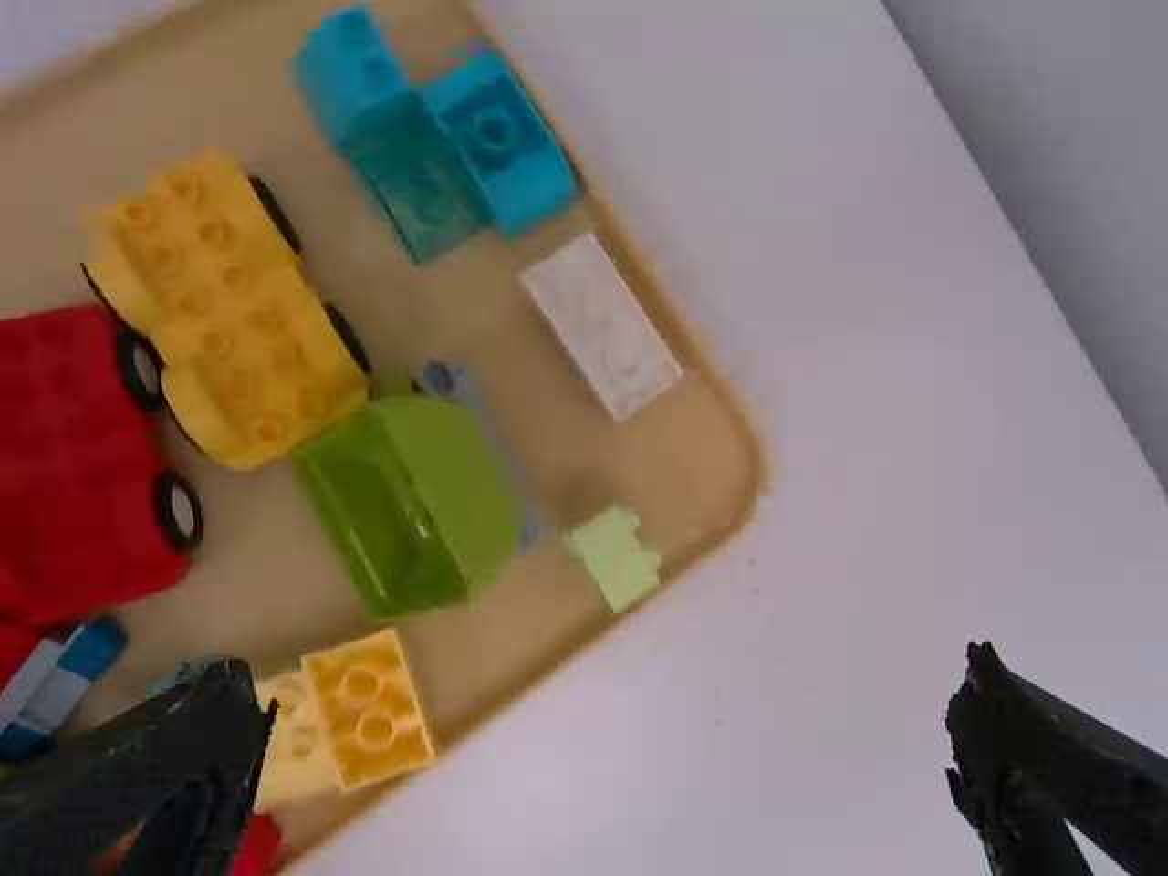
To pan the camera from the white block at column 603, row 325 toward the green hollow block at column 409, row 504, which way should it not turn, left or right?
Right
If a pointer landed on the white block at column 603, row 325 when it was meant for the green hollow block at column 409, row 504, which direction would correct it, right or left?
Left
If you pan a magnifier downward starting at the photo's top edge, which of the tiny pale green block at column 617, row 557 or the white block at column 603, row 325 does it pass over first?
The white block
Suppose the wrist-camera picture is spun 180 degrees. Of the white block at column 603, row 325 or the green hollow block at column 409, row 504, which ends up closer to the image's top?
The green hollow block
